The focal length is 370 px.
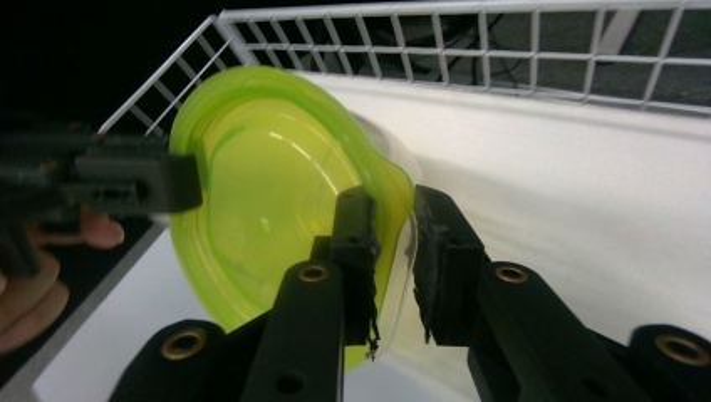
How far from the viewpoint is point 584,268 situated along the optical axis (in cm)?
14.5

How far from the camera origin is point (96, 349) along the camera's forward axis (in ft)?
1.56

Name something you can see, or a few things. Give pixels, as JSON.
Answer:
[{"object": "container", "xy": [269, 226]}]

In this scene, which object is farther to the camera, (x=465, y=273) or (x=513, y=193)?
(x=513, y=193)

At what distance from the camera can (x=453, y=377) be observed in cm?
30.4

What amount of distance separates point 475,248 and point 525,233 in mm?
102

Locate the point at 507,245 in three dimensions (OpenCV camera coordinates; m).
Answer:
(0.067, 0.020, 0.161)

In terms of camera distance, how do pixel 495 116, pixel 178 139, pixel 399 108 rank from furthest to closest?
1. pixel 399 108
2. pixel 495 116
3. pixel 178 139

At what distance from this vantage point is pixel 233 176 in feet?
0.49

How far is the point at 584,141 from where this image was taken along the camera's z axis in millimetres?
176

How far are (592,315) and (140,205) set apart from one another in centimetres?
17.4

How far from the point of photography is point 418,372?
0.32 metres

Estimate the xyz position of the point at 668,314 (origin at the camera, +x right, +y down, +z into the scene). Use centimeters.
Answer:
(11.1, 4.0, 12.8)

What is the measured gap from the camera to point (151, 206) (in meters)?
0.14

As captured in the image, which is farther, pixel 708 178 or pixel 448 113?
pixel 448 113

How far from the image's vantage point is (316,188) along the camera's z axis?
131 millimetres

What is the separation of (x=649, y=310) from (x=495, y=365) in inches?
4.11

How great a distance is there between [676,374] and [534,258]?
4.32 inches
